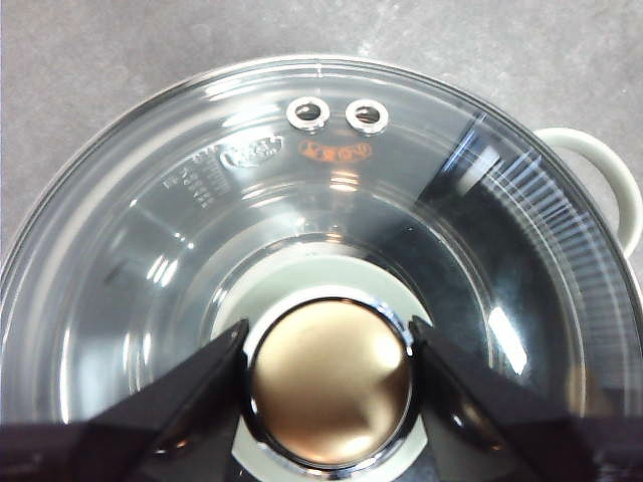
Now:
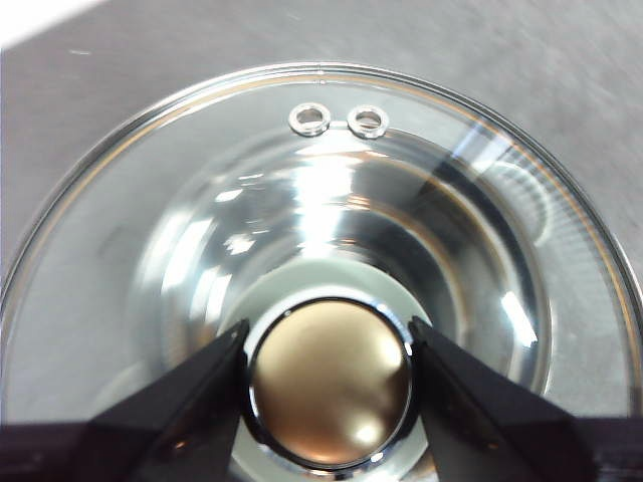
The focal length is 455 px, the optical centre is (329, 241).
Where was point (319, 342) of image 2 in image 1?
moved
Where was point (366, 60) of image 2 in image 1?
out of view
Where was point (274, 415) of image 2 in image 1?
moved
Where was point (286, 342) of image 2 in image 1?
moved
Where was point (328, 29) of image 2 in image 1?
out of view
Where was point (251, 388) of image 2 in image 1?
moved
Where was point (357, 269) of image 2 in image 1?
moved
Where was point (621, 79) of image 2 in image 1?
out of view
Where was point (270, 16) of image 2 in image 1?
out of view
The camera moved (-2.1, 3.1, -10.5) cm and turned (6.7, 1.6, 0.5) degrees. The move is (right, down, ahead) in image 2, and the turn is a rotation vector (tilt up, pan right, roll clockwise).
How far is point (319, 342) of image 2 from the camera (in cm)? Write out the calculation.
Match in image 1: it moved, so can't triangulate
Estimated depth ≈ 10.5 cm
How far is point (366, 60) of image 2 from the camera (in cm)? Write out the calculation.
Match in image 1: out of view, so can't triangulate
Estimated depth ≈ 49.0 cm
